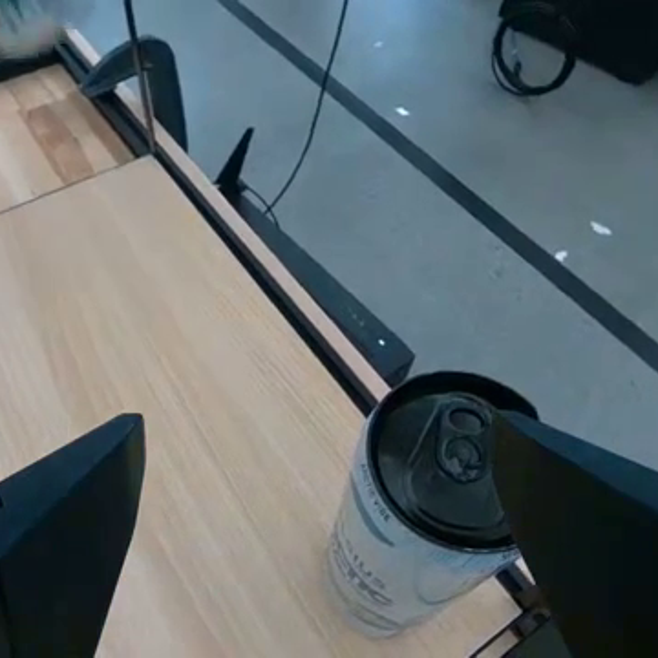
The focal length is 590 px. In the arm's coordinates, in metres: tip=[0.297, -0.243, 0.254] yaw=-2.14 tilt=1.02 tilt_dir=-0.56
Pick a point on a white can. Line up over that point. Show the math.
White can: at (413, 507)
Where the gripper would land: (291, 648)
Offset right in the image ≈ 0.028 m
Offset up in the image ≈ 0.008 m
Image right, in the arm's axes = (cos(yaw), sin(yaw)) = (cos(-2.14), sin(-2.14)) = (-0.539, -0.842)
Image up, in the arm's axes = (-sin(yaw), cos(yaw)) = (0.842, -0.539)
Move = offset right × image right + offset up × image up = 0.028 × (-0.539, -0.842) + 0.008 × (0.842, -0.539) = (-0.008, -0.028) m
Goal = tip + move = (0.297, -0.243) + (-0.008, -0.028) = (0.289, -0.271) m
Distance to move = √((-0.008)² + (-0.028)²) = 0.029 m
Lined up to begin with (within 0.02 m)? 0.029 ≥ 0.02, so no
